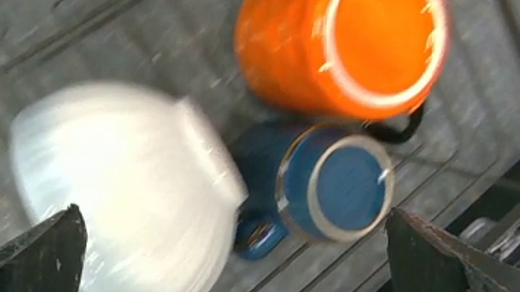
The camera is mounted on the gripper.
- Estimate the offset from the camera to the dark blue mug in inches, expressed along x right, y up, z backward.
= (1.5, -0.7, -10.9)
- Express the orange cup's location in a fingertip-centered frame whose axes match the camera (x right, y up, z backward). Units: inches.
= (1.9, 2.8, -4.6)
